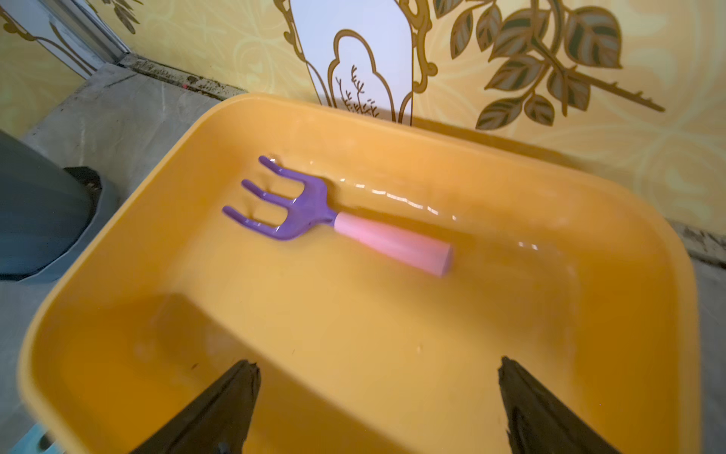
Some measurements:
From the hand's current position, the rake at pixel [333, 220] is to the left.
The fingertips would draw level with the rake at pixel [333, 220] after a forward move of 0.15 meters.
